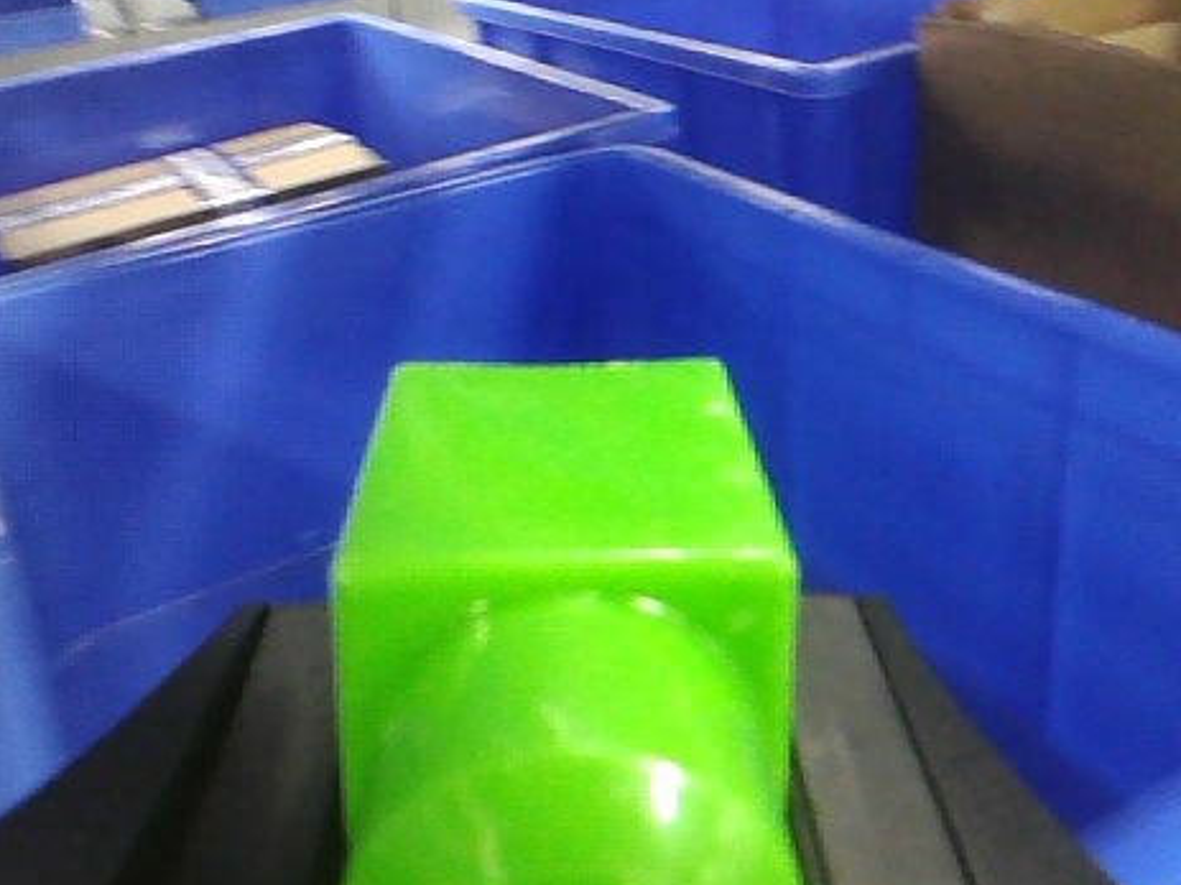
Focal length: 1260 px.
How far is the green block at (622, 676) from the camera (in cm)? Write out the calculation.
Physical span ≈ 3.1 cm
Edges: (338, 678), (795, 675)
Span in the image = sqrt((795 - 338)^2 + (678 - 675)^2) = 457 px
Depth = focal length * physical span / span in the image = 1260 * 3.1 / 457 = 8.5 cm
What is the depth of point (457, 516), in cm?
8.9
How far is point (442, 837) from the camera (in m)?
0.074
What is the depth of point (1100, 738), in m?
0.417
